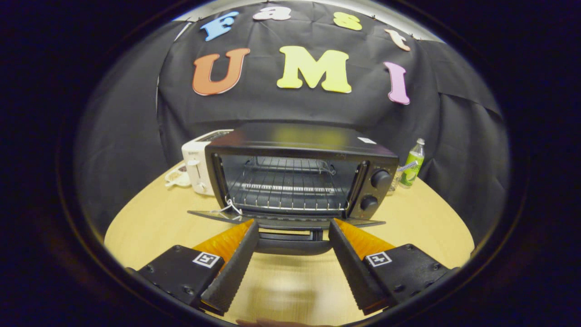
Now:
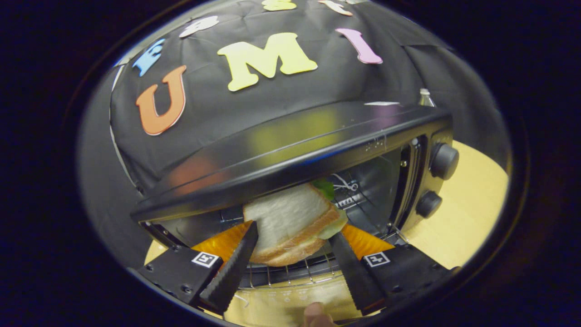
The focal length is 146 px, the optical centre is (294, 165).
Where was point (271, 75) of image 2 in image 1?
[313, 86]
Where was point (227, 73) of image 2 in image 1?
[280, 71]
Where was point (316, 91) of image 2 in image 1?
[340, 110]
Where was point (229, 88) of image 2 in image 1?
[277, 83]
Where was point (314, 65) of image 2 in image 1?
[348, 89]
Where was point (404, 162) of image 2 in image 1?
[353, 170]
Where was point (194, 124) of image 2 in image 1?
[238, 100]
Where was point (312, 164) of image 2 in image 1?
[311, 152]
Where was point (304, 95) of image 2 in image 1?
[330, 110]
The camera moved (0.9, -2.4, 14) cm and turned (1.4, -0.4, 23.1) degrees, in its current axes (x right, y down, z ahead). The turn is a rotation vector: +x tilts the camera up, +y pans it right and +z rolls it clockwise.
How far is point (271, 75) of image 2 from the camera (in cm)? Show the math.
Match in image 1: (313, 86)
Lens distortion: too large to triangulate
Estimated depth ≈ 40.9 cm
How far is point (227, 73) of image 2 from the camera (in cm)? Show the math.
Match in image 1: (280, 71)
Lens distortion: too large to triangulate
Estimated depth ≈ 37.7 cm
